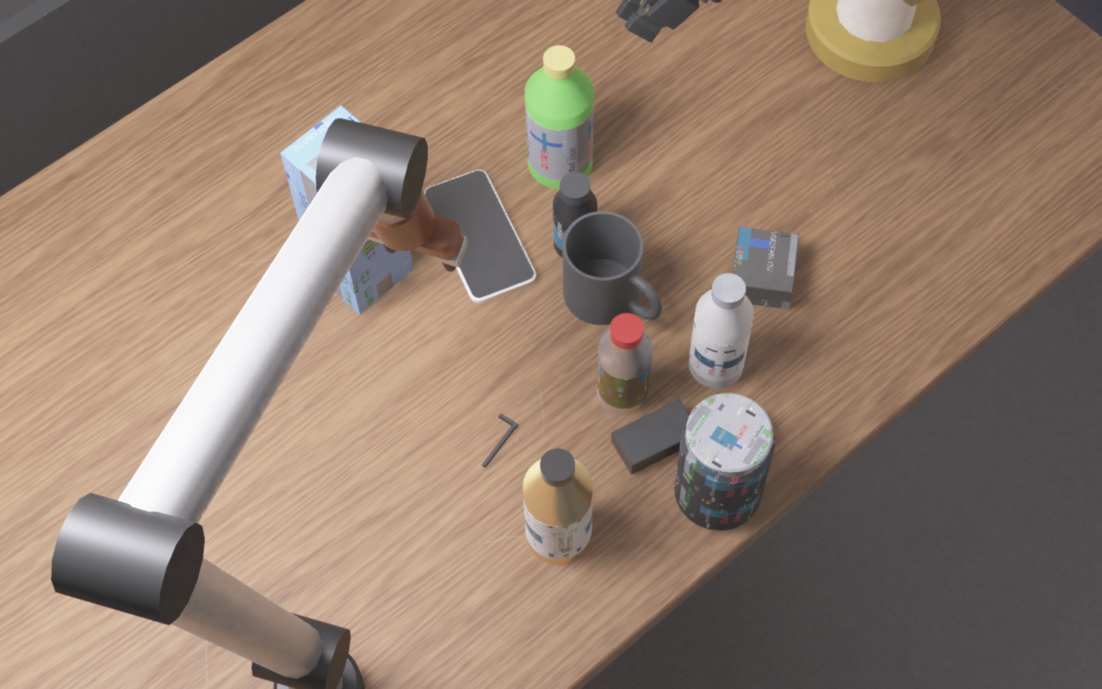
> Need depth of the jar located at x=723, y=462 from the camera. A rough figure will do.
Approx. 1.4 m
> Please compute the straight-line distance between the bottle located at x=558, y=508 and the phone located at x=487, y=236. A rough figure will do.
Approx. 0.4 m
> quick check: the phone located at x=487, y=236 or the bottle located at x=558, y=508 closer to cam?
The bottle
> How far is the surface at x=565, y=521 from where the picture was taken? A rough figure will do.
Approx. 1.4 m
